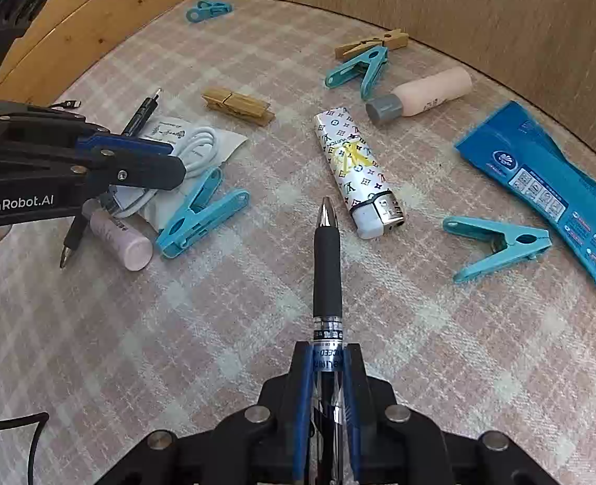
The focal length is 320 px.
Looking through the camera, pixel (241, 404) is about 5.1 in away.
In this image, the depth of pixel (404, 258) is roughly 5.6 in.
The camera is separated from pixel (467, 58) by 7.2 in.
Of the two, pixel (255, 17) and pixel (541, 308), the one nearest the camera is pixel (541, 308).
